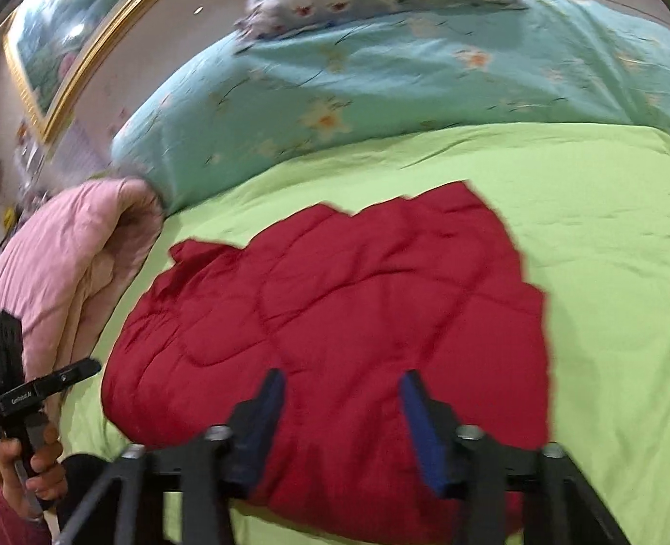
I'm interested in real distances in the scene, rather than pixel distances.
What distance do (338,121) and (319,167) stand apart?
10.5 centimetres

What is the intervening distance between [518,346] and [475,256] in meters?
0.084

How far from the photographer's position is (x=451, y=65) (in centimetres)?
40.3

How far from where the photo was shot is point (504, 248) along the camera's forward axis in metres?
0.214

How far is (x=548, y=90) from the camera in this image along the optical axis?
36.6 cm

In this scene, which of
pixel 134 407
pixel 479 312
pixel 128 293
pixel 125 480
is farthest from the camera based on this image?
pixel 128 293

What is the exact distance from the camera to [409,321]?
0.186 meters

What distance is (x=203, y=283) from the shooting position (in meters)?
0.321

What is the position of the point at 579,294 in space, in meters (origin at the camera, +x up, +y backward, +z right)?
(-0.016, -0.223, 0.241)

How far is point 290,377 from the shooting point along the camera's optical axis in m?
0.183

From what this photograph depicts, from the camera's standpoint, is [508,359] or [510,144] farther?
[510,144]

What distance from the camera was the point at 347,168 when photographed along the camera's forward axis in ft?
1.831

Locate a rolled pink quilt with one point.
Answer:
[58,266]

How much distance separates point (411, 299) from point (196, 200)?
0.696 metres

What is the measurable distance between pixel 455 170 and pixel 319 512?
49.1 centimetres

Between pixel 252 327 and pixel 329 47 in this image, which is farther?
pixel 329 47

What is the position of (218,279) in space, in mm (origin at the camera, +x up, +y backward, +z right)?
(-6, -315, -129)

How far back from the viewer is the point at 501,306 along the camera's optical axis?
173 millimetres

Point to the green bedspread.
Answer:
[626, 256]
